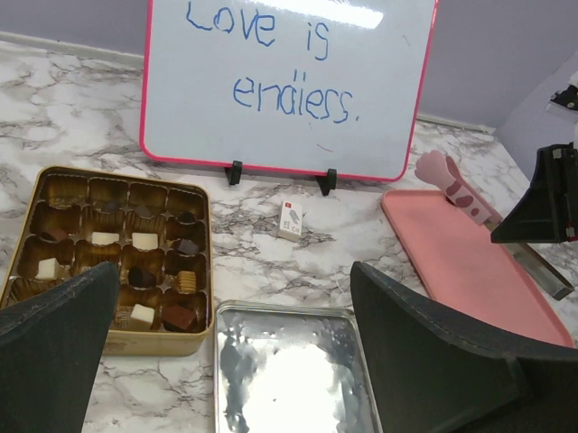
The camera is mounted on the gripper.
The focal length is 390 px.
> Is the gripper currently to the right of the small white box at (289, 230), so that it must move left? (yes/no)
no
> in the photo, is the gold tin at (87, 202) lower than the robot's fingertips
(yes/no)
No.
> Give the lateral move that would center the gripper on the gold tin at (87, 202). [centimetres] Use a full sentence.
In the left-right direction, the gold tin at (87, 202) is displaced from the claw by 17.1 centimeters left.
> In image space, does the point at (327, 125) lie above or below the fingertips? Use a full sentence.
In the image, the point at (327, 125) is above the fingertips.
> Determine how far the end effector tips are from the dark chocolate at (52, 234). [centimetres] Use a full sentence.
The Euclidean distance from the gripper fingertips to the dark chocolate at (52, 234) is 30.7 centimeters.
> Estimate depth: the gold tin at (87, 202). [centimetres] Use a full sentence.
The gold tin at (87, 202) is at a depth of 42.7 centimeters.
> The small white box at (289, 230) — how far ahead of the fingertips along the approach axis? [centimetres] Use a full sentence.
Measured along the approach axis, the fingertips are short of the small white box at (289, 230) by 24.2 centimeters.
